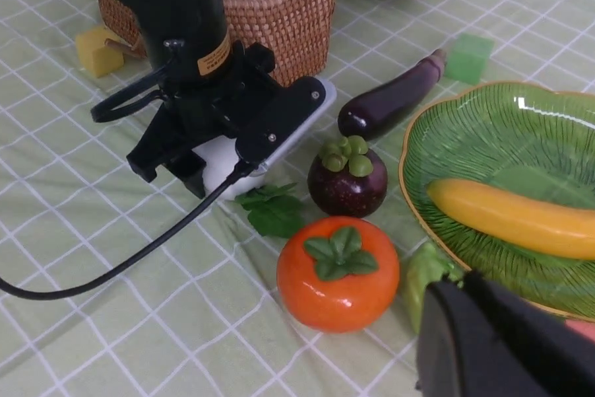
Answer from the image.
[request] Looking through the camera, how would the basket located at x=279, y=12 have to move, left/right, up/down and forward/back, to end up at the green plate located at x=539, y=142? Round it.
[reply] Right by 24 cm, down by 11 cm and forward by 4 cm
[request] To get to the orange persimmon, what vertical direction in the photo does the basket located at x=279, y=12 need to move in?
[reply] Down
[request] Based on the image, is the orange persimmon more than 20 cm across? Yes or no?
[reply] No
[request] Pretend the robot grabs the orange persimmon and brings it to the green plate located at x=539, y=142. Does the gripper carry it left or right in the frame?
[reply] Right
